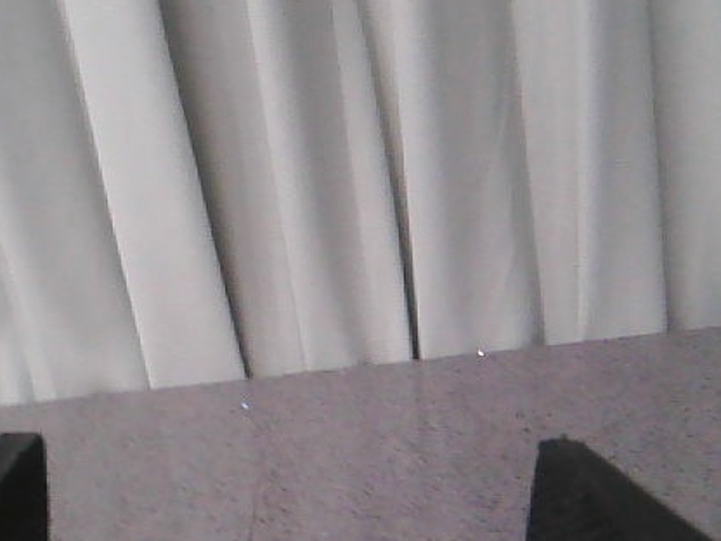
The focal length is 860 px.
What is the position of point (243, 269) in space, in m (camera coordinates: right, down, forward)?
(-0.104, -0.001, 0.754)

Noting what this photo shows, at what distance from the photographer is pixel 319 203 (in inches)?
28.69

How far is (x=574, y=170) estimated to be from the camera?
2.426 feet

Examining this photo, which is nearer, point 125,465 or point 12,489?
point 12,489

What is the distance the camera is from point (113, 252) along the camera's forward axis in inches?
29.68

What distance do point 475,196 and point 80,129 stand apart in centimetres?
34.1

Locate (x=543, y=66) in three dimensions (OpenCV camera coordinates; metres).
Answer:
(0.148, -0.167, 0.720)

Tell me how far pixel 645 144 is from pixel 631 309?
14.6 cm

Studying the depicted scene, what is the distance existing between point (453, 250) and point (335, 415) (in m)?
0.176

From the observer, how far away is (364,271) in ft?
2.509

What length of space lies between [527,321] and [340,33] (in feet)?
1.007

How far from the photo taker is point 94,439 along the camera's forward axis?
71.7 centimetres

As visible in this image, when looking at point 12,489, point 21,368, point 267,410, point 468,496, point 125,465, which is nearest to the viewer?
point 12,489

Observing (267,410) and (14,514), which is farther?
(267,410)

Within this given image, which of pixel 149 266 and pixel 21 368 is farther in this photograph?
pixel 21 368

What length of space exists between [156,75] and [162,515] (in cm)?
33.8

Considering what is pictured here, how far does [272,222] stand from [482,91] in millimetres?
206

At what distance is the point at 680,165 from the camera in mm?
746

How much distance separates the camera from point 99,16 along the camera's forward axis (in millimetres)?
657

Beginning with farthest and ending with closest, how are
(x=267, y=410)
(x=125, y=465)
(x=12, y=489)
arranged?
(x=267, y=410)
(x=125, y=465)
(x=12, y=489)

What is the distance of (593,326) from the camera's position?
78.3cm

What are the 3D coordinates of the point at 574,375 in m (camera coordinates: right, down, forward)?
(0.177, 0.088, 0.732)

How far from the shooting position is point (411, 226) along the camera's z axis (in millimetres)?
744
